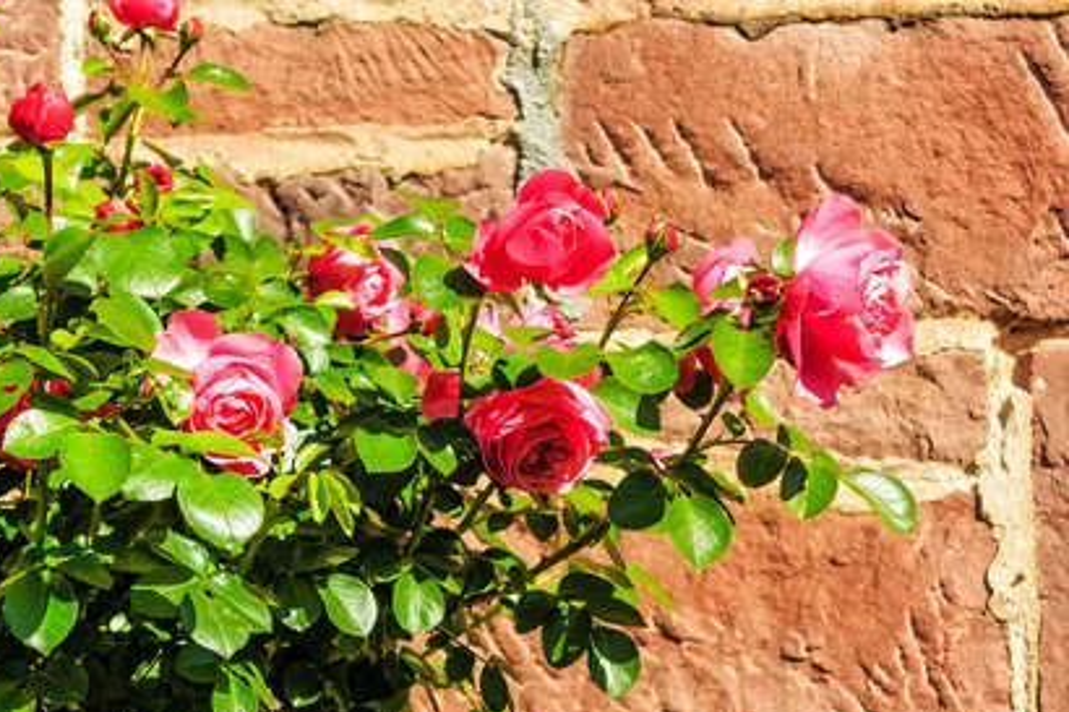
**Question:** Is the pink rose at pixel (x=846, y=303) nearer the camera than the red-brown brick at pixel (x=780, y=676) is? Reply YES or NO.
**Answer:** YES

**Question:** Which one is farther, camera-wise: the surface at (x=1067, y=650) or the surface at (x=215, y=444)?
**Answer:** the surface at (x=1067, y=650)

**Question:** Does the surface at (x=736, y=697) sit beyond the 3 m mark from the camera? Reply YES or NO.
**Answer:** NO

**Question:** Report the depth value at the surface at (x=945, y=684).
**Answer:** 1.81 m

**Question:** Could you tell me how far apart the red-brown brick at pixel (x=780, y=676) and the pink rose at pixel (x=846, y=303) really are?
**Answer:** 0.59 m

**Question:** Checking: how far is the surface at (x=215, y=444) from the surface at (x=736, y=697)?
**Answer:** 0.65 m

